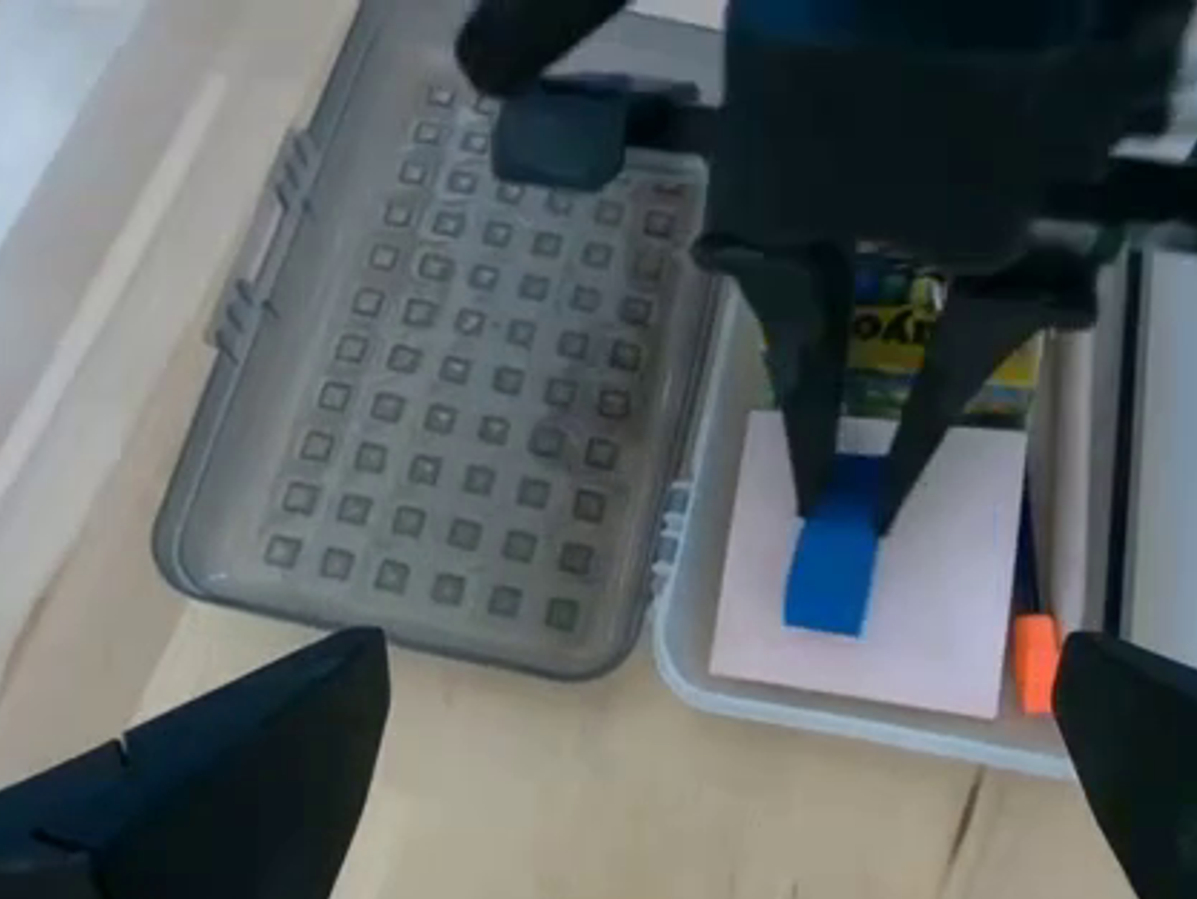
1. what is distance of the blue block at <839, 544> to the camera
~0.232 m
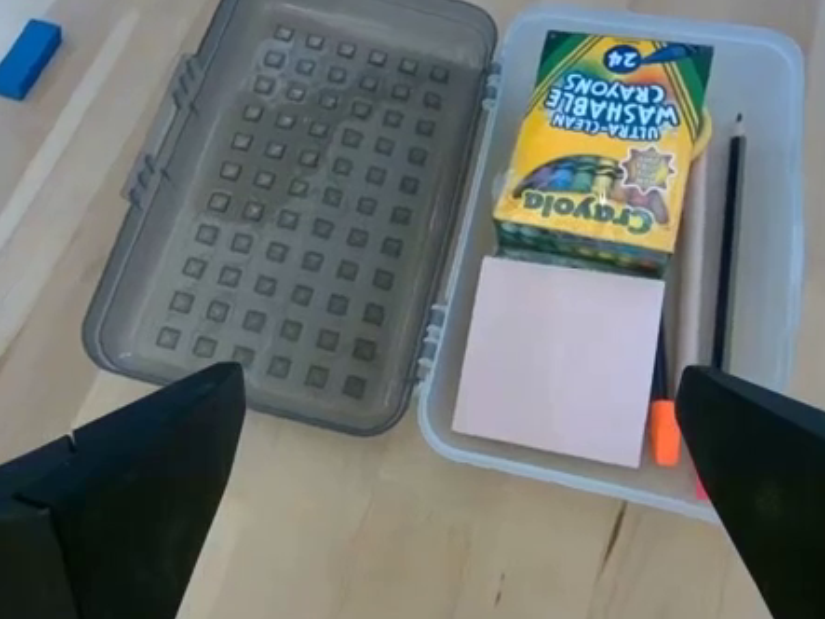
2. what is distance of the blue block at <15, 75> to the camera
~0.341 m
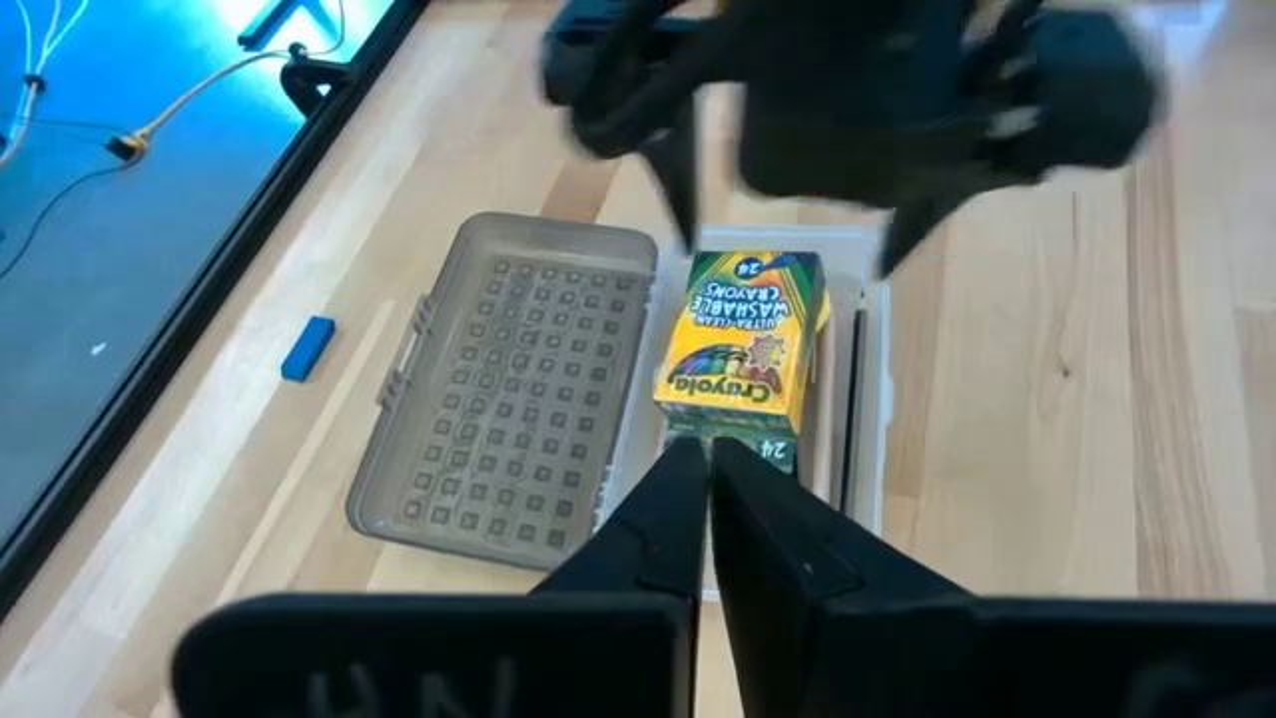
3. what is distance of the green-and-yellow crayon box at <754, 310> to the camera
~0.312 m
